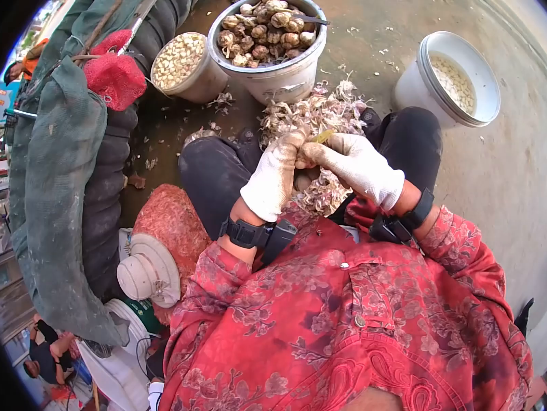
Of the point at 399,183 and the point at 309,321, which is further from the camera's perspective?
the point at 399,183

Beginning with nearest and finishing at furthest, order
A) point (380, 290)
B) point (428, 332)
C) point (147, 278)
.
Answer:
point (428, 332), point (380, 290), point (147, 278)

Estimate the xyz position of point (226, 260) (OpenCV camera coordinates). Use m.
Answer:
(-0.066, 0.076, 0.284)

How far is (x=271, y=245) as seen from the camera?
0.30 meters

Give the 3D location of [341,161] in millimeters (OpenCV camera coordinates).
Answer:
(79, -52, 237)

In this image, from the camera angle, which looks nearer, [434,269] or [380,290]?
[380,290]

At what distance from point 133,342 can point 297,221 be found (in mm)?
891

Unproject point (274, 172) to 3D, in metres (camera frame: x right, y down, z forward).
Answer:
(0.001, -0.041, 0.259)

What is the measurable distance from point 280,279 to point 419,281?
17.0 cm

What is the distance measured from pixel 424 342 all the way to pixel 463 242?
16.3 cm

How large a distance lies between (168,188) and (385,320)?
865 mm

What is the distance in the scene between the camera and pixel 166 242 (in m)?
0.68

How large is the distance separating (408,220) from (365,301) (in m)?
0.13

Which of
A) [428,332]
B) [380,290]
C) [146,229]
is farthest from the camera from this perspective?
[146,229]

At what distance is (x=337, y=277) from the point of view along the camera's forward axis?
224 mm

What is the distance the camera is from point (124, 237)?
92.4 centimetres

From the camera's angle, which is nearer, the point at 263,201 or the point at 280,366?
the point at 280,366

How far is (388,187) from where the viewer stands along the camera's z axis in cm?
23.0

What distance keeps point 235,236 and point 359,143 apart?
204 mm

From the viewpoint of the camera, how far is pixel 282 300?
21.0 cm

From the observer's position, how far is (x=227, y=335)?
18.4cm

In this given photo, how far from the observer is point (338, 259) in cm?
25.2

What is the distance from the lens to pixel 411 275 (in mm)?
194
